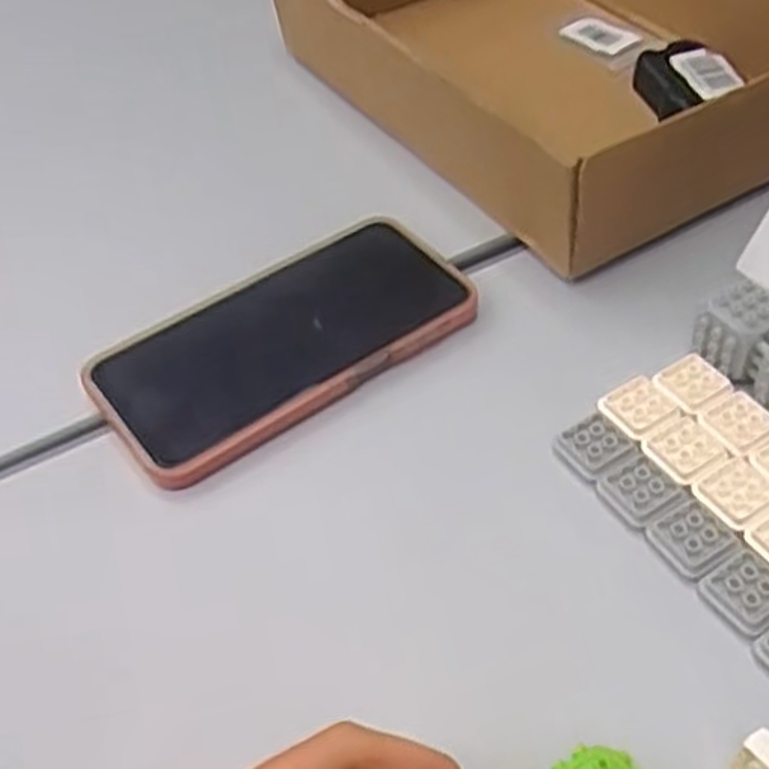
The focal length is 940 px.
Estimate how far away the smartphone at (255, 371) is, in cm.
43.2
